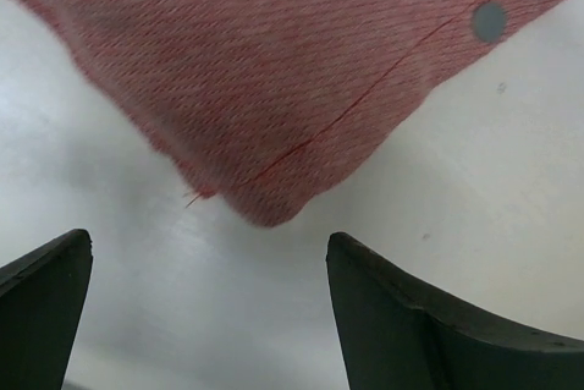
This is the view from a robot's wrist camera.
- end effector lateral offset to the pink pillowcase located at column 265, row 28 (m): right by 0.02
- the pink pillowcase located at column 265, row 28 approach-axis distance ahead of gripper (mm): 49
